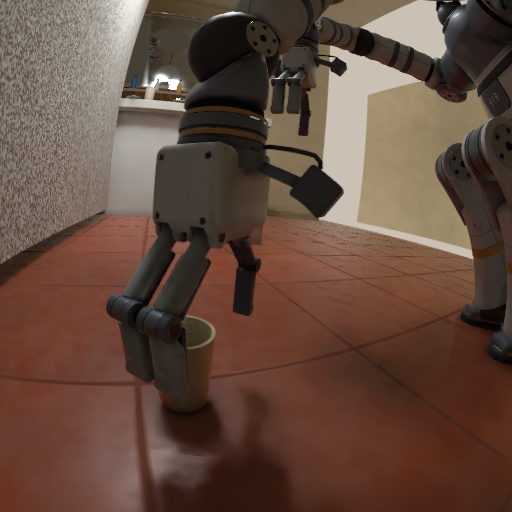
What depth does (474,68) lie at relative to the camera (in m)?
0.293

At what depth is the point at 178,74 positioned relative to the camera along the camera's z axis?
221.2 centimetres

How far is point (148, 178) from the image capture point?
5.930 ft

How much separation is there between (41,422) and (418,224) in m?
4.439

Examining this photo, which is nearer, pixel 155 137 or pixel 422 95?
pixel 155 137

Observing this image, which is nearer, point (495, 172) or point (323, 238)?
point (495, 172)

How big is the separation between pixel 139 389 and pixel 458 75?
83.9cm

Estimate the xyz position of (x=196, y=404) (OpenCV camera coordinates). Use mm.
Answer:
(-55, 139, 210)

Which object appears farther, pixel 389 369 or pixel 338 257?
pixel 338 257

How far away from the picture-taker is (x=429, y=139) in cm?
317.6

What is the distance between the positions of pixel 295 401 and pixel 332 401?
0.041 metres

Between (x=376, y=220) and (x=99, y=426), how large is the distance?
490.1 cm

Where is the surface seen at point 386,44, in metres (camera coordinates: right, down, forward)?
(0.342, -0.554, 0.455)

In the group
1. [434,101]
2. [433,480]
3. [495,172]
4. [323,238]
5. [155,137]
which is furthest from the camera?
[434,101]

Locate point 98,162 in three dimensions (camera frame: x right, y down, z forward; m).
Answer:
(-0.895, -0.531, 1.214)

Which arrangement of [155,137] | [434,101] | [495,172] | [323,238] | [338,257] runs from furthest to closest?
[434,101]
[155,137]
[323,238]
[338,257]
[495,172]

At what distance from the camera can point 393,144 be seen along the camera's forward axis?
387.5 cm

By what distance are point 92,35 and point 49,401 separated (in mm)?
1128

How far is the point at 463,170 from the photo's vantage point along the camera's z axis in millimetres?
389

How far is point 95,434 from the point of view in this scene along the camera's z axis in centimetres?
15.4

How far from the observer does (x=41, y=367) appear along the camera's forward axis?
206mm

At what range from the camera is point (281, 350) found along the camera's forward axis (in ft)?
1.110

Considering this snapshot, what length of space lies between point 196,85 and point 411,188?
4.444 metres
